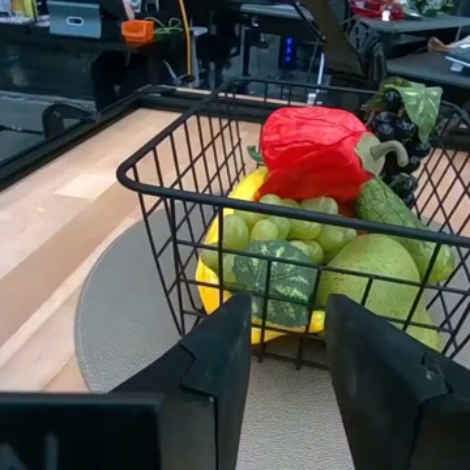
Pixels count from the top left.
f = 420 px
The physical width of the red pepper at (310, 136) comes out to 7.0 centimeters.
